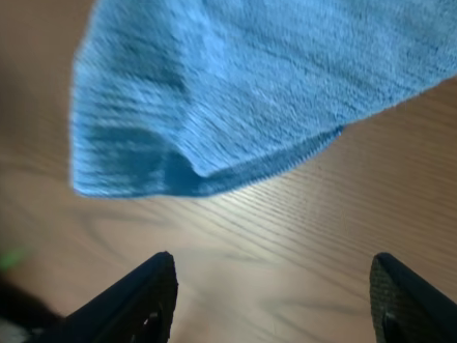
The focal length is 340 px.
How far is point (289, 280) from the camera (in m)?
0.28
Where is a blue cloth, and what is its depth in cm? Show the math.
Pixel: (236, 59)
Edges: (74, 83), (436, 83)
Size in pixels = 436 − 74 = 362 px
Actual size ≈ 20.5 cm
Distance from the camera = focal length × actual size ÷ size in pixels = 340 × 20.5 ÷ 362 = 19.3 cm
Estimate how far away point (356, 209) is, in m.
0.24
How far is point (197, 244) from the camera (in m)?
0.29
